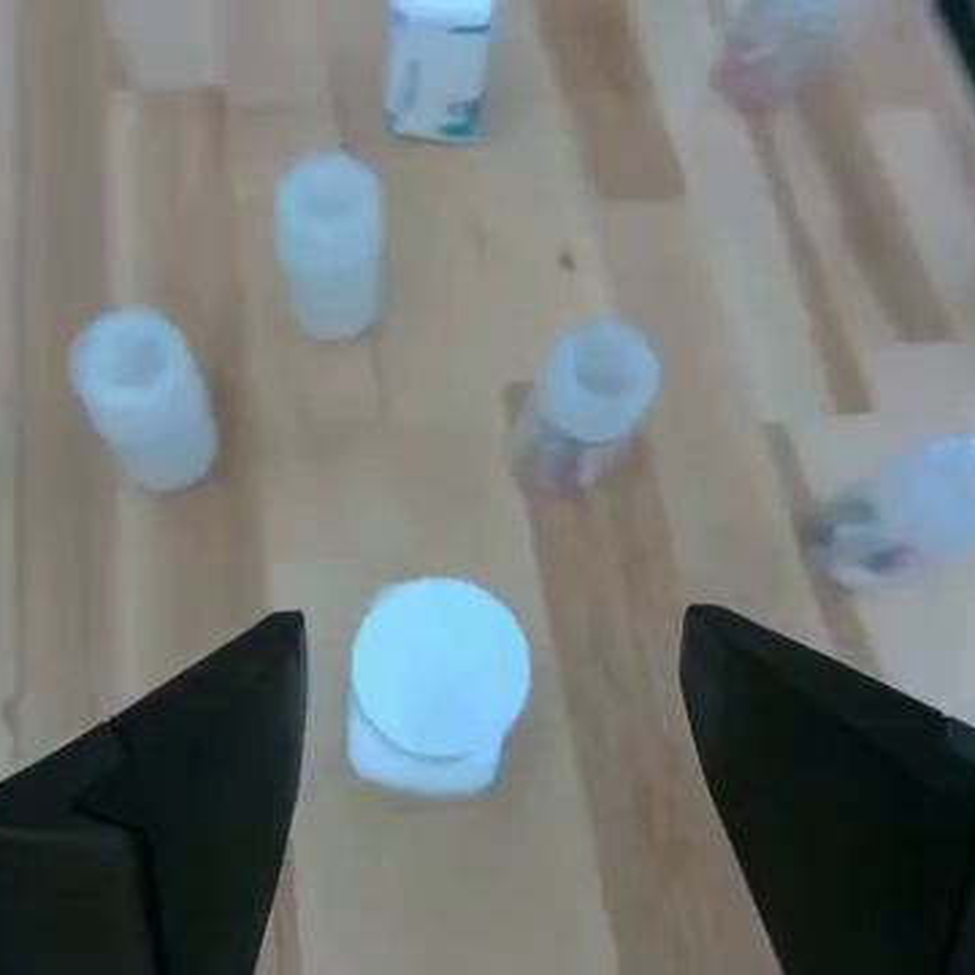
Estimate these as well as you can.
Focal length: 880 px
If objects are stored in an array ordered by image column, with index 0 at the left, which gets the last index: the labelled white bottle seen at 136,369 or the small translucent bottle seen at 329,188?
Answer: the small translucent bottle
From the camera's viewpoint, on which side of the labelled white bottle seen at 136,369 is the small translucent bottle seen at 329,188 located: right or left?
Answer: right
